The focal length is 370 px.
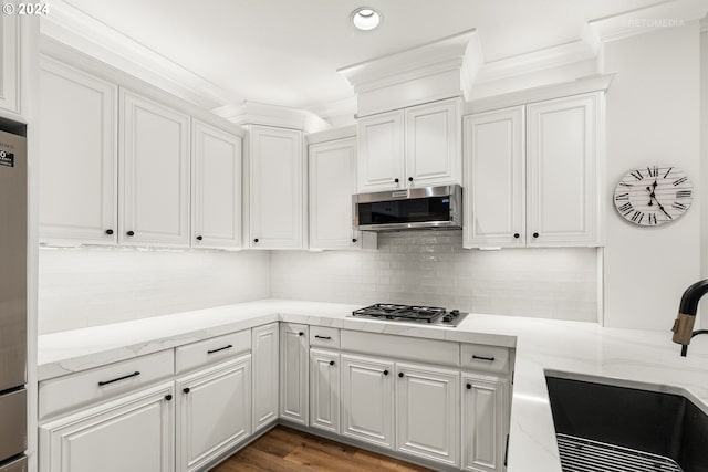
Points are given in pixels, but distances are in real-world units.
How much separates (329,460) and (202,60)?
2.86 m

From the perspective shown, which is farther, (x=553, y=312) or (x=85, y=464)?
(x=553, y=312)

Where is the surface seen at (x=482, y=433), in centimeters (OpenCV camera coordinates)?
(74, 113, 212)

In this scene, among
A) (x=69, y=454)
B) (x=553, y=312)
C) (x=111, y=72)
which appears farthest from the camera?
(x=553, y=312)

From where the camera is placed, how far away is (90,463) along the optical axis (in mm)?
1669

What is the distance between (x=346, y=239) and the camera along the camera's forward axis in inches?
116

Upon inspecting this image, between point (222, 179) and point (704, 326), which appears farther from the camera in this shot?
point (222, 179)

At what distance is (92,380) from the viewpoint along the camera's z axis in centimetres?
167

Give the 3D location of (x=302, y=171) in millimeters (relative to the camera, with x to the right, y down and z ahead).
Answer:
(-432, -538, 3111)

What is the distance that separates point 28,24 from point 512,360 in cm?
263

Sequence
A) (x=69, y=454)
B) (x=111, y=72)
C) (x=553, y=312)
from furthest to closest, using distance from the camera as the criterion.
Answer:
1. (x=553, y=312)
2. (x=111, y=72)
3. (x=69, y=454)

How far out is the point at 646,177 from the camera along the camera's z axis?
6.98ft

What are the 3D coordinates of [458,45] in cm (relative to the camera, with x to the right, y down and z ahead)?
(67, -122, 238)

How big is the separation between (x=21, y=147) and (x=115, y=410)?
4.05ft

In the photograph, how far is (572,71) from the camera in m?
2.54

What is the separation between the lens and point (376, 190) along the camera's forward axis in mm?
2748

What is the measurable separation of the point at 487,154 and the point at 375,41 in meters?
1.04

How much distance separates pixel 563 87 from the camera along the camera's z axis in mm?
2260

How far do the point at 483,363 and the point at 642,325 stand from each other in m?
0.95

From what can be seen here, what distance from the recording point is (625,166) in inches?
86.1

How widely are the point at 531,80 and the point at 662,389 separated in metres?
2.21

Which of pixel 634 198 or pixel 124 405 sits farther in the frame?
pixel 634 198

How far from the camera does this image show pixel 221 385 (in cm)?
231
